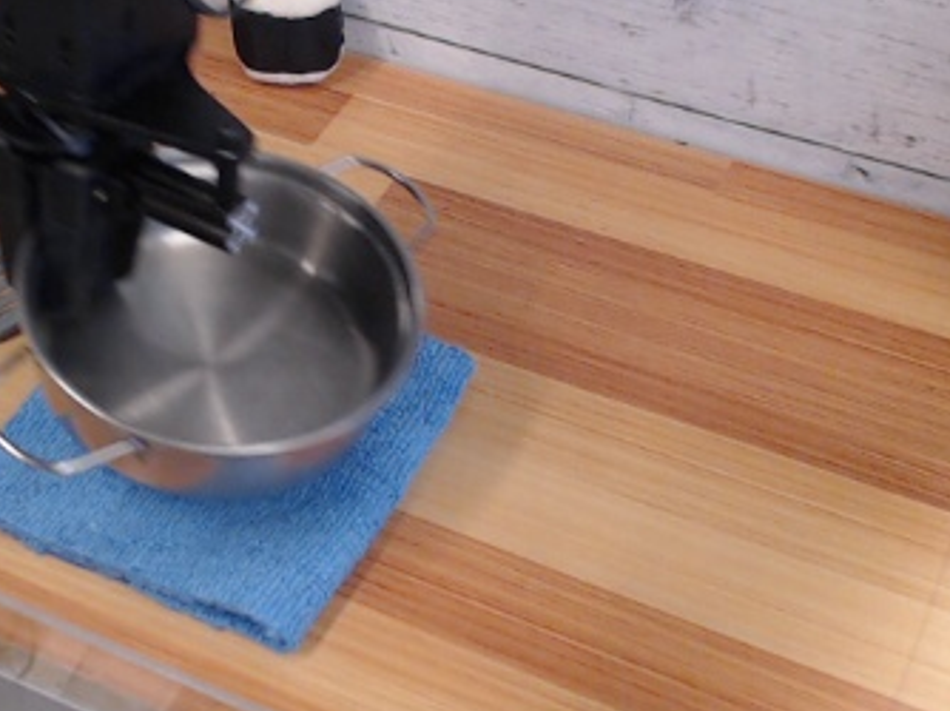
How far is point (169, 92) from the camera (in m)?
0.410
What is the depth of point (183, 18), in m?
0.423
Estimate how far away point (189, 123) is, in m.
0.399
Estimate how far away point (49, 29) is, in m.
0.395
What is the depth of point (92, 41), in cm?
39.4
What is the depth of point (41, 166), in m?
0.429
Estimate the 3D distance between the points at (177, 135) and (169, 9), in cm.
3.9
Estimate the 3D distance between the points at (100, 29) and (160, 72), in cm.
2.5
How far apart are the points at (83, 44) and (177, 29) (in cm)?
3.6
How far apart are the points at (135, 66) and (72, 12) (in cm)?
2.8
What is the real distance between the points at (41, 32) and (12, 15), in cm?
0.9
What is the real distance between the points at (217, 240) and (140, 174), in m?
0.025
